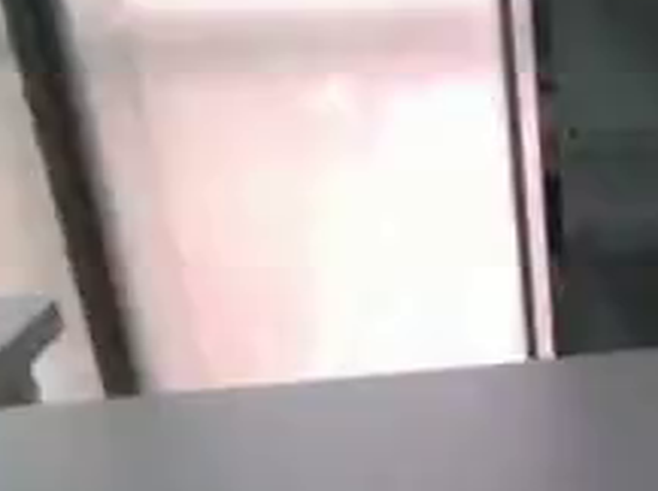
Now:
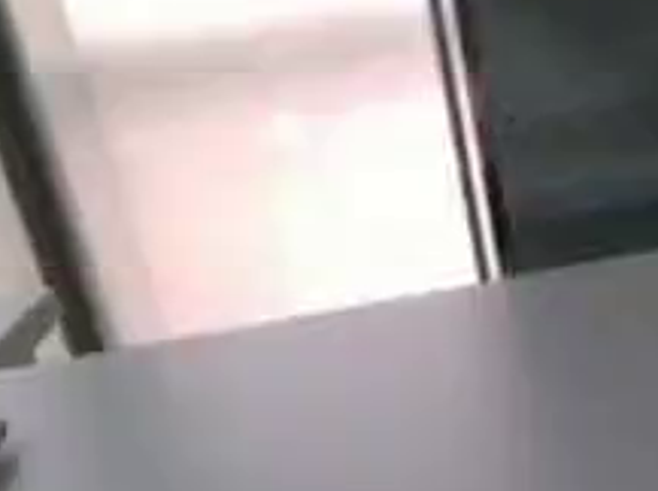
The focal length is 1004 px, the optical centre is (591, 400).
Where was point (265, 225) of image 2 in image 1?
[304, 214]
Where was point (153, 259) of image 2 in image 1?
[184, 237]
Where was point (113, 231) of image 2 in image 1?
[146, 205]
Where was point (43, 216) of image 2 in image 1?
[75, 182]
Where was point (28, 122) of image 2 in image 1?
[69, 83]
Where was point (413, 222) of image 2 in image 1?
[460, 227]
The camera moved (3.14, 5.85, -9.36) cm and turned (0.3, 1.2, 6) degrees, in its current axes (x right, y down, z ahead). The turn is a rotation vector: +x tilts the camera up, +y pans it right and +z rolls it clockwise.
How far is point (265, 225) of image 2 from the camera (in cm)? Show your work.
Same point in image 1: (304, 214)
Lens distortion: small
Corrected for the turn = (304, 214) rotated by (-0.3, -1.2, -6) degrees = (264, 251)
Parallax in y = 251 - 225 = 26 px
Pixels from centre = 251 - 400 = -149 px
Depth = (focal length × move down - pixels from centre × move ahead) / parallax = (1004 × 5.85 - (-149) × (-9.36)) / 26 = (5873.4 - 1394.64) / 26 = 4478.76 / 26 = 172.3 cm
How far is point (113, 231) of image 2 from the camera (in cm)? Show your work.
Same point in image 1: (146, 205)
Lens distortion: small
Corrected for the turn = (146, 205) rotated by (-0.3, -1.2, -6) degrees = (103, 258)
Parallax in y = 258 - 231 = 27 px
Pixels from centre = 258 - 400 = -142 px
Depth = (focal length × move down - pixels from centre × move ahead) / parallax = (1004 × 5.85 - (-142) × (-9.36)) / 27 = (5873.4 - 1329.12) / 27 = 4544.28 / 27 = 168.3 cm
